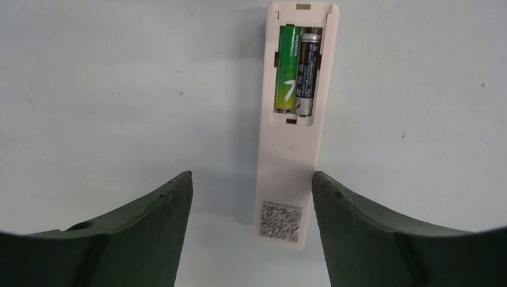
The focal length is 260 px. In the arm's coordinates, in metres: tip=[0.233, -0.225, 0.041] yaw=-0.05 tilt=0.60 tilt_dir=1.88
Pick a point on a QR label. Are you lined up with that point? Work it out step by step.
QR label: pixel (280, 217)
Spot straight below the gripper: (257, 169)
Offset right in the picture ~ 0.016 m
Offset up in the picture ~ -0.032 m
Picture right, in the arm's axes = (cos(yaw), sin(yaw)) = (cos(-0.05), sin(-0.05)) = (0.999, -0.050)
Picture up, in the arm's axes = (-sin(yaw), cos(yaw)) = (0.050, 0.999)
Move = offset right * picture right + offset up * picture up = 0.016 * (0.999, -0.050) + (-0.032) * (0.050, 0.999) = (0.014, -0.033) m
New position = tip + move = (0.233, -0.225) + (0.014, -0.033) = (0.247, -0.258) m
Distance to move = sqrt(0.014**2 + (-0.033)**2) = 0.036 m
Lined up (within 0.02 m)? 0.036 >= 0.02, so no
